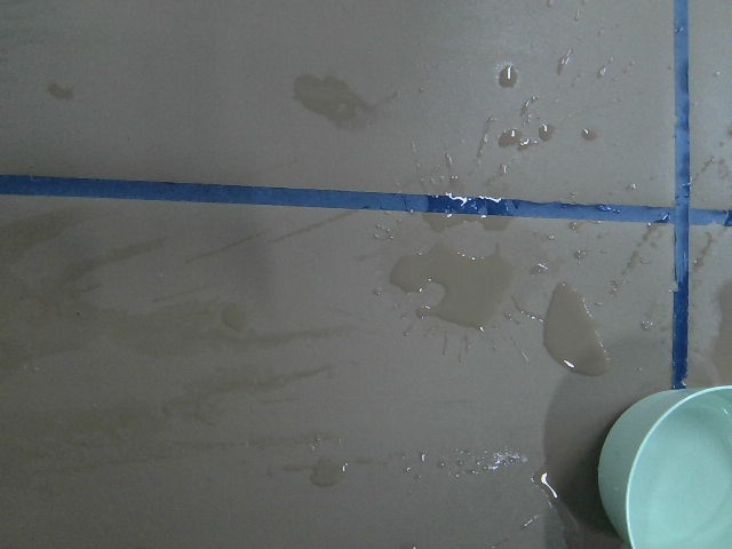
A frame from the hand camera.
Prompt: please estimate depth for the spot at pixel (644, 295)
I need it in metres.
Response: 0.323 m

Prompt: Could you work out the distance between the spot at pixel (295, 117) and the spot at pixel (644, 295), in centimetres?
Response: 23.2 cm

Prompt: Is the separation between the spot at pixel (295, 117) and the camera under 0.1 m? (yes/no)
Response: no

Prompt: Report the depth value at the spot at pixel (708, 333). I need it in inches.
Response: 13.0 in

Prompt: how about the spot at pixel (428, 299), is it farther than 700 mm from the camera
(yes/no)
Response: no

